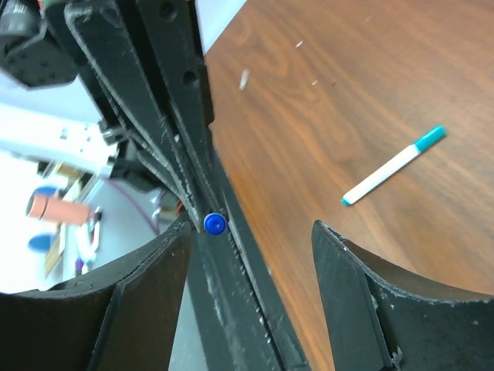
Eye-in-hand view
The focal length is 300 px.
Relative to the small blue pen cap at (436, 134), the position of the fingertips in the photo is lower.
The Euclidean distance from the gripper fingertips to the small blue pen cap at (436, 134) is 24.2 centimeters.
